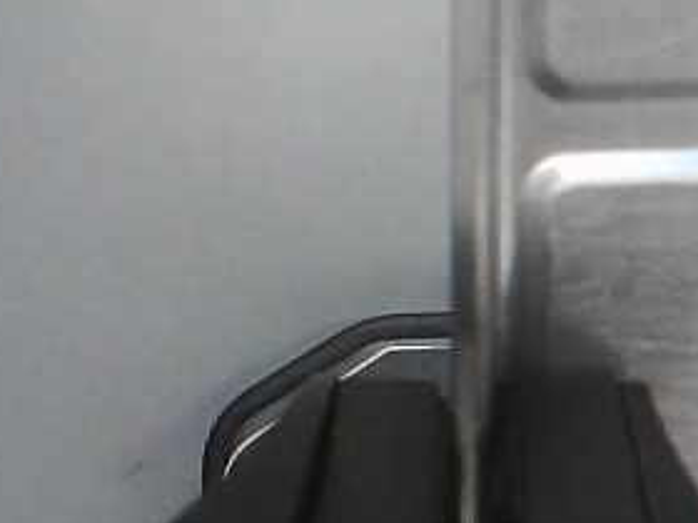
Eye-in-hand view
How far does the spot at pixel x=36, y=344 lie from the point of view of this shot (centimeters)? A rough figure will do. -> It's about 98 cm away.
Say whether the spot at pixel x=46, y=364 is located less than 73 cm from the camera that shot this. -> No.
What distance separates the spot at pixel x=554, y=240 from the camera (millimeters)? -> Approximately 120 mm.
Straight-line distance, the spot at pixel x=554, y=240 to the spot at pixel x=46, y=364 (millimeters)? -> About 898 mm.
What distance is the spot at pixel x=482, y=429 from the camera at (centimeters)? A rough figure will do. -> Estimated at 12 cm.
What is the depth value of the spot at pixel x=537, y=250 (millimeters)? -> Around 121 mm.
